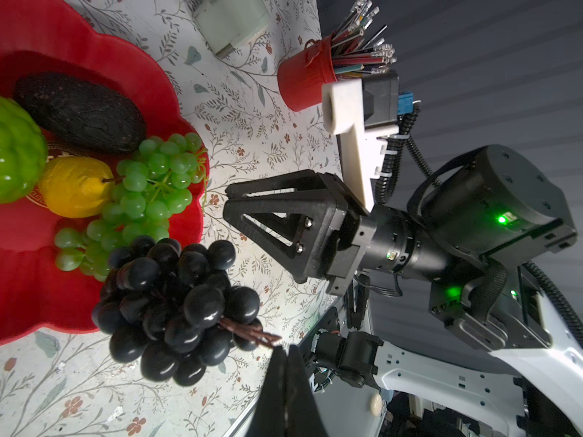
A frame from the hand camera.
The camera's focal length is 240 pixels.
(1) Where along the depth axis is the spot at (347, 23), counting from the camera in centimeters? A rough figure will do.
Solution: 37
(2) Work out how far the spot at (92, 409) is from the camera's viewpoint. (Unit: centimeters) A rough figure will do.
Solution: 24
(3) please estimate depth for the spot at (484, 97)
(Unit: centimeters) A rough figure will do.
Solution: 51
